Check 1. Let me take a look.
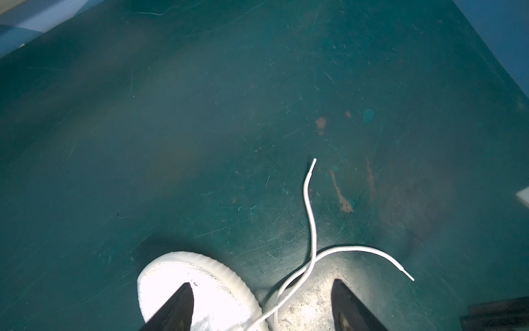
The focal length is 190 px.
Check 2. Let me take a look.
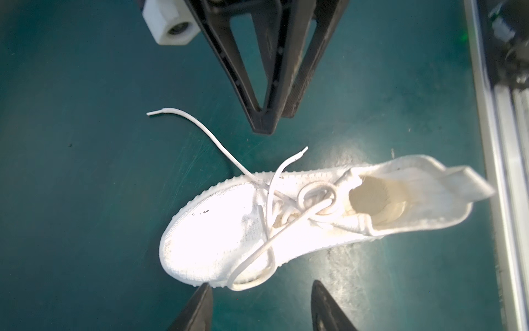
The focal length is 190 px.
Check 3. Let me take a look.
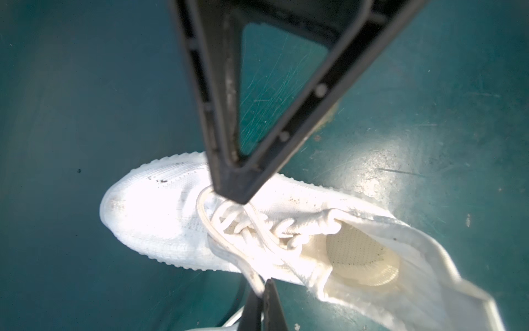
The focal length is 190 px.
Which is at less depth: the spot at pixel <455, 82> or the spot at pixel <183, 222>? spot at pixel <183, 222>
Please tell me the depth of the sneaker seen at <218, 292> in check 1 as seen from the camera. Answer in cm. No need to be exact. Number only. 19
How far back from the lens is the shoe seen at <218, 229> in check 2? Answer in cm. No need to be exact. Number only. 17
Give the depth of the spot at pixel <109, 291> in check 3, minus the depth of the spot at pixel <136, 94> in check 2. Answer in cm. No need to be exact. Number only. -5
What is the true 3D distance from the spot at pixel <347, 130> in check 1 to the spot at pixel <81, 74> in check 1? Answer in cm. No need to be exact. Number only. 34
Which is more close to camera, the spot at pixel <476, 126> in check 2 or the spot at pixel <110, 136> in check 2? spot at pixel <110, 136> in check 2
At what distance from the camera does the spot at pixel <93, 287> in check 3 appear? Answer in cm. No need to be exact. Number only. 17
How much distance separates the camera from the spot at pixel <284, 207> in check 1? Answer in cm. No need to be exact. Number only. 23
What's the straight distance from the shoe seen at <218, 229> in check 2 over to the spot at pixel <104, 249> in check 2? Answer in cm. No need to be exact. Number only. 12
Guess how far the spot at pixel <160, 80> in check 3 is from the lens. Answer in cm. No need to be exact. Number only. 18
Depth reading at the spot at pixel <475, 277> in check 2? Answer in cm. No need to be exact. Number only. 21
